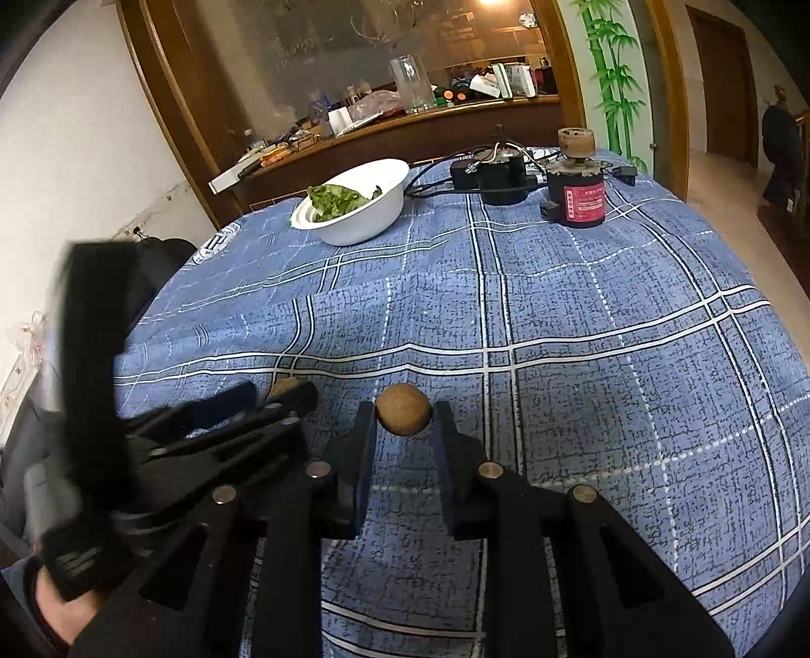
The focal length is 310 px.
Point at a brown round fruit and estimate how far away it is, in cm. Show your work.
Pixel: (403, 407)
Edge pixels: (384, 390), (422, 429)
Size in the image = sqrt((422 - 384)^2 + (429 - 390)^2) = 54 px
True size ≈ 2.0 cm
Depth = focal length * true size / size in the image = 310 * 2.0 / 54 = 11.5 cm
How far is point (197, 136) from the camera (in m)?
0.799
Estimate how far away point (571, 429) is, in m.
0.122
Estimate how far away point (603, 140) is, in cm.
50.3
